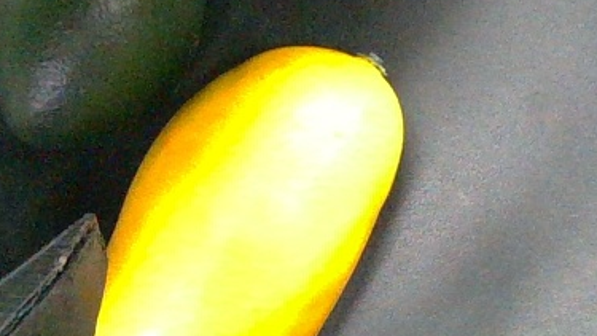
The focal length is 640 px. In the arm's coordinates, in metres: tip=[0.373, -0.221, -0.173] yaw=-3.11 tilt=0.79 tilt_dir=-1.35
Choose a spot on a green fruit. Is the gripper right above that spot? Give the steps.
Green fruit: pixel (96, 16)
Where the gripper would land: (372, 239)
Offset right in the image ≈ -0.070 m
Offset up in the image ≈ 0.056 m
Image right, in the arm's axes = (cos(yaw), sin(yaw)) = (cos(-3.11), sin(-3.11)) = (-1.000, -0.032)
Image up, in the arm's axes = (-sin(yaw), cos(yaw)) = (0.032, -1.000)
Move = offset right * image right + offset up * image up = -0.070 * (-1.000, -0.032) + 0.056 * (0.032, -1.000) = (0.072, -0.054) m
New position = tip + move = (0.373, -0.221) + (0.072, -0.054) = (0.445, -0.275) m
Length of the move = sqrt(0.072^2 + (-0.054)^2) = 0.090 m
Lined up (within 0.02 m)? 0.090 >= 0.02, so no
